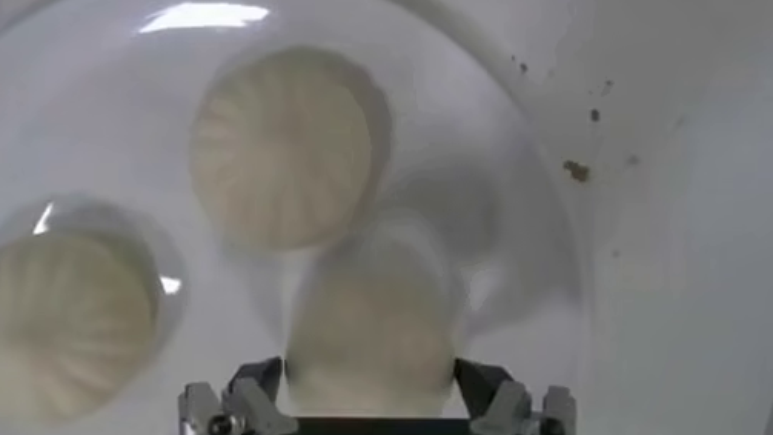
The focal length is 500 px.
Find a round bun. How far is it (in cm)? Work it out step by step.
Pixel: (372, 354)
Opposite edges: (290, 340), (453, 345)
Size in pixels = √((453 − 290)² + (345 − 340)²) = 163 px
Physical size ≈ 7.6 cm
Depth = focal length × physical size ÷ size in pixels = 500 × 7.6 ÷ 163 = 23.3 cm
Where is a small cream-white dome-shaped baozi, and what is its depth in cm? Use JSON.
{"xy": [48, 320], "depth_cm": 21.2}
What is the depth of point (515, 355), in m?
0.256
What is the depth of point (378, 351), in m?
0.228
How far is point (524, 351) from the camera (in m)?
0.255
